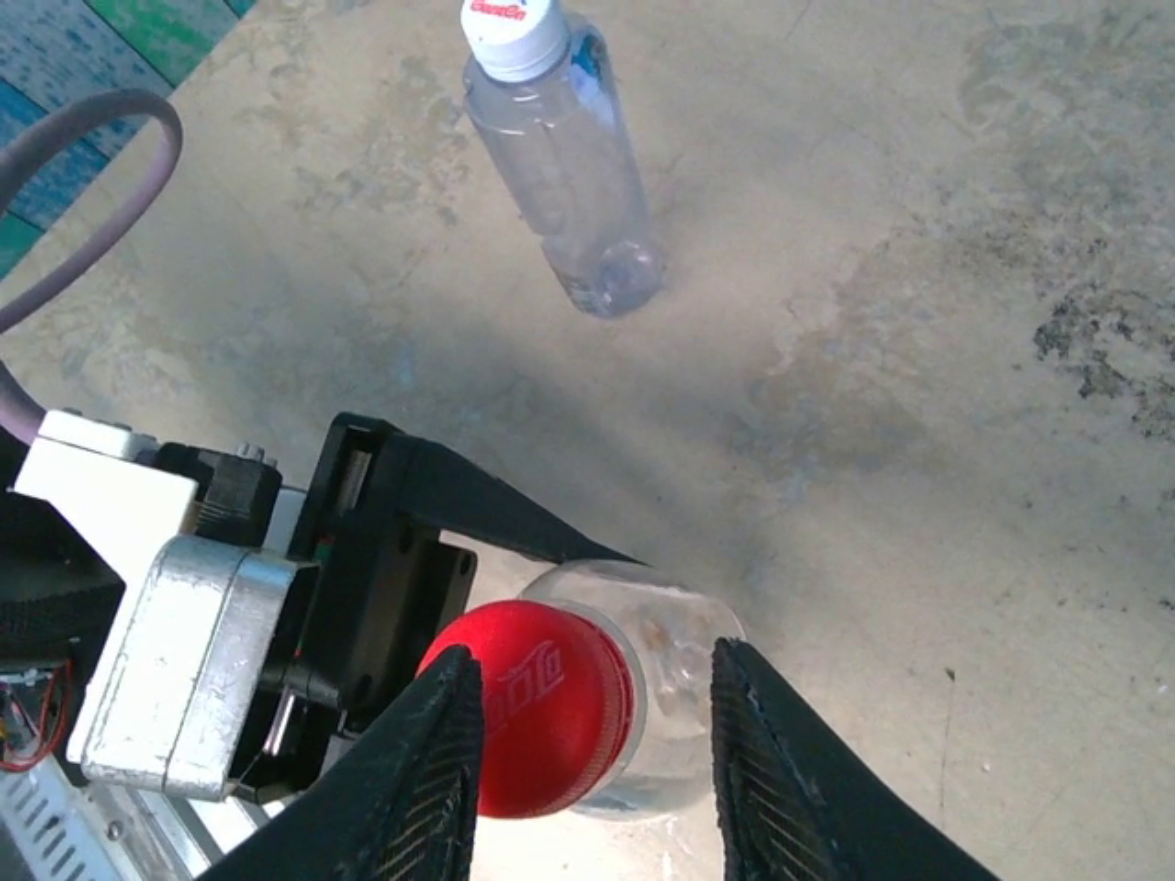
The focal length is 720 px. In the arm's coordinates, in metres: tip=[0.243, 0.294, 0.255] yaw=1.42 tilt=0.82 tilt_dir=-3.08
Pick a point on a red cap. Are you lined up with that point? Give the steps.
Red cap: pixel (531, 707)
Going straight down, the gripper lands at: (607, 681)
Gap right in the picture: about -0.011 m
Gap up in the picture: about -0.004 m
Picture right, in the arm's axes = (cos(yaw), sin(yaw)) = (cos(1.42), sin(1.42)) = (0.150, 0.989)
Picture up, in the arm's axes = (-sin(yaw), cos(yaw)) = (-0.989, 0.150)
Move = gap right * picture right + gap up * picture up = -0.011 * (0.150, 0.989) + (-0.004) * (-0.989, 0.150) = (0.002, -0.011) m
New position = tip + move = (0.243, 0.294) + (0.002, -0.011) = (0.245, 0.283) m
Length of the move = sqrt(0.002^2 + (-0.011)^2) = 0.011 m
Lined up (within 0.02 m)? 0.011 < 0.02, so yes
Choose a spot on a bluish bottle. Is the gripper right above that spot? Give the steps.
Bluish bottle: pixel (560, 164)
Going straight down, the gripper lands at: (607, 681)
Gap right in the picture: about -0.040 m
Gap up in the picture: about 0.183 m
Picture right, in the arm's axes = (cos(yaw), sin(yaw)) = (cos(1.42), sin(1.42)) = (0.150, 0.989)
Picture up, in the arm's axes = (-sin(yaw), cos(yaw)) = (-0.989, 0.150)
Move = gap right * picture right + gap up * picture up = -0.040 * (0.150, 0.989) + 0.183 * (-0.989, 0.150) = (-0.187, -0.012) m
New position = tip + move = (0.243, 0.294) + (-0.187, -0.012) = (0.056, 0.282) m
Length of the move = sqrt((-0.187)^2 + (-0.012)^2) = 0.187 m
Lined up (within 0.02 m)? 0.187 >= 0.02, so no
